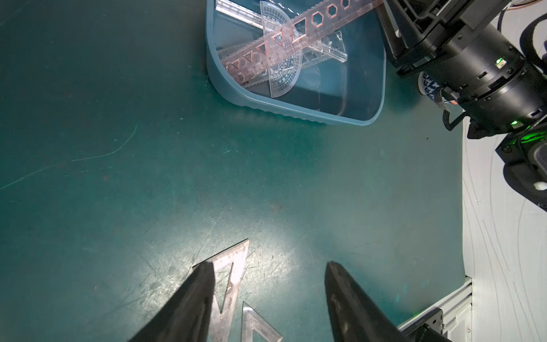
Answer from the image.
[request] 50 inches: is the surface at (441, 249) farther than that from the camera? Return JSON.
[reply] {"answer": false}
[request] What's the distance from my viewpoint to the surface at (214, 78), in inches? Return JSON.
[reply] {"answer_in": 7.8}
[request] Distance of the surface at (488, 55) from the lens, in inches? Return JSON.
[reply] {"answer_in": 6.7}
